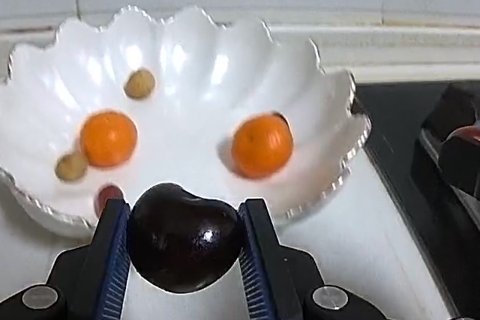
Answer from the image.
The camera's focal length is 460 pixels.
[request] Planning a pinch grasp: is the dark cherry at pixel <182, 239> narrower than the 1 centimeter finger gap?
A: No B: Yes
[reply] A: No
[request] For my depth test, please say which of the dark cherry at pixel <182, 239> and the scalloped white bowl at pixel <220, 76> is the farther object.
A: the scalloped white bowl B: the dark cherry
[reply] A: the scalloped white bowl
